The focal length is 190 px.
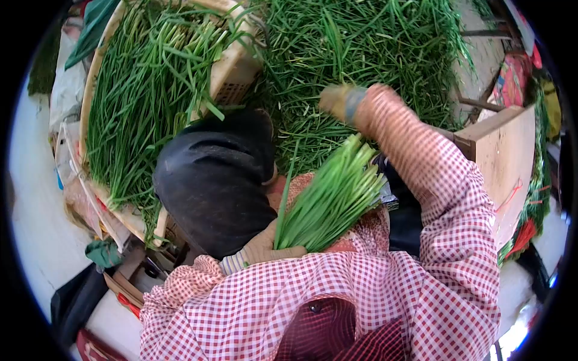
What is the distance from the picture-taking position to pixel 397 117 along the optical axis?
0.23 metres

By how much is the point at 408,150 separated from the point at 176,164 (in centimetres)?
30.3

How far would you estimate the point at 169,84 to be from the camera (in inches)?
10.55

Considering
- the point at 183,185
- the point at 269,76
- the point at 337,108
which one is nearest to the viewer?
the point at 183,185

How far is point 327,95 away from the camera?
0.30 metres

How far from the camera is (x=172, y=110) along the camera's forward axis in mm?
303

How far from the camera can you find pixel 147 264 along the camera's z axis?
78.0cm

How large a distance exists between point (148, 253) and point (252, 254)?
101.5 centimetres

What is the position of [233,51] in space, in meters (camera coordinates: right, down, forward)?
(-0.090, -0.194, 0.229)

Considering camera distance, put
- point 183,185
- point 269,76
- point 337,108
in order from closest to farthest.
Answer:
point 183,185, point 337,108, point 269,76

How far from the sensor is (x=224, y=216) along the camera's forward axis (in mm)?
240

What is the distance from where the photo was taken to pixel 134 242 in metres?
0.76

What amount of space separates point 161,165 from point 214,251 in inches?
6.10

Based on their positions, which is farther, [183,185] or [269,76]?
[269,76]

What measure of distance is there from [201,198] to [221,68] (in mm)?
201

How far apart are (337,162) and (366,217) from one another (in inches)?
7.58

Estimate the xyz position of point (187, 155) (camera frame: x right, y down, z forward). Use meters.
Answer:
(-0.123, -0.025, 0.196)

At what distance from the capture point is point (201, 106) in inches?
10.37

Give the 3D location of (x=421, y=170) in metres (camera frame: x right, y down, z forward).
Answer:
(0.181, -0.008, 0.209)

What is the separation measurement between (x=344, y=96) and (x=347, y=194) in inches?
6.34

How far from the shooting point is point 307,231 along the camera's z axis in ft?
0.88

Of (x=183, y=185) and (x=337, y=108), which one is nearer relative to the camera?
(x=183, y=185)
